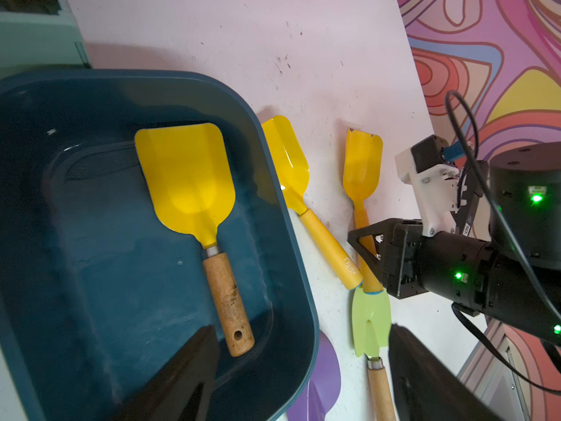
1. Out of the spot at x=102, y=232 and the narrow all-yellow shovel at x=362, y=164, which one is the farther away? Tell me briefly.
My answer is the narrow all-yellow shovel at x=362, y=164.
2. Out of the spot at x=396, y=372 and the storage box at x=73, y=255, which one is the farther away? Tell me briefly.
My answer is the storage box at x=73, y=255.
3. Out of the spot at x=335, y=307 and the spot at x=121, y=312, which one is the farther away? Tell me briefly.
My answer is the spot at x=335, y=307.
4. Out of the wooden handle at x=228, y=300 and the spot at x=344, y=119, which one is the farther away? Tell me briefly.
My answer is the spot at x=344, y=119.
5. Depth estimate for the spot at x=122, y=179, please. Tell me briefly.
203 mm, roughly.
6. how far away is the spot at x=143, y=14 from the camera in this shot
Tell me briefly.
Looks like 226 mm.
